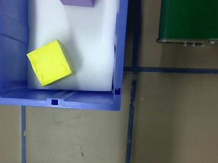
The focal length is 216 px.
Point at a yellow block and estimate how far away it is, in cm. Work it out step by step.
Pixel: (50, 62)
Edge pixels: (43, 45), (58, 80)
Span in the image = √((58 − 43)² + (80 − 45)²) = 38 px
Physical span ≈ 6.4 cm
Distance = focal length × physical span / span in the image = 216 × 6.4 / 38 = 36.4 cm
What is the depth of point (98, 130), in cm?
46.8
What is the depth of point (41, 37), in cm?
41.9
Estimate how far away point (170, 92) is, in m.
0.437
